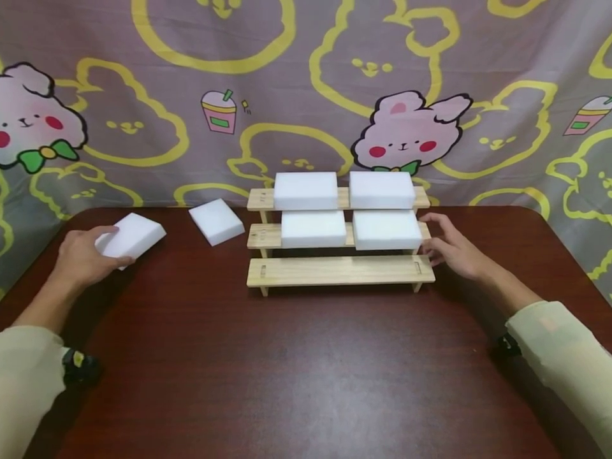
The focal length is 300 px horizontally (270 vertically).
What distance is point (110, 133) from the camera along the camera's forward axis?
20.62 inches

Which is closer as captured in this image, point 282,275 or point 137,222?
point 282,275

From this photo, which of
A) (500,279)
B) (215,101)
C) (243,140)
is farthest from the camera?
(243,140)

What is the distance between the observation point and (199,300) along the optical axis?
51.7 cm

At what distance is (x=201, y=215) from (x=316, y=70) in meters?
0.38

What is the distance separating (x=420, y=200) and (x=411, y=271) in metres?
0.13

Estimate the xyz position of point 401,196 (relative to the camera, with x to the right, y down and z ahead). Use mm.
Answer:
(155, -59, 478)

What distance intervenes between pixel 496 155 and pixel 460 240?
0.22m

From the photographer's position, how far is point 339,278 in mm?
480

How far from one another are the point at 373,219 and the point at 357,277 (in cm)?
10.6

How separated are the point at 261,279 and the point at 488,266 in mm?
341

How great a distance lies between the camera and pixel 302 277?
1.587ft

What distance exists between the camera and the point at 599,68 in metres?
0.41

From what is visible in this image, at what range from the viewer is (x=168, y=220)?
2.095 ft

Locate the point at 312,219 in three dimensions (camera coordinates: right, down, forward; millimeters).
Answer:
(11, -18, 479)

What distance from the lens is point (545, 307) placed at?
13.52 inches

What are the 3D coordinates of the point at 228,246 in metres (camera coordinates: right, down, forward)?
(-0.149, 0.037, 0.595)

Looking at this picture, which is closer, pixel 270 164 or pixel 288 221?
pixel 288 221

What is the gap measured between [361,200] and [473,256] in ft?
0.63

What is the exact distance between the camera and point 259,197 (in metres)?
0.51

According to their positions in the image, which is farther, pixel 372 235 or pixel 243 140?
pixel 243 140

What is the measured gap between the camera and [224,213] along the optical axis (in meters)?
0.63

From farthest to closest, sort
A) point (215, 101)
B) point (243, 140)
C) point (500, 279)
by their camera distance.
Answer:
point (243, 140) > point (215, 101) > point (500, 279)
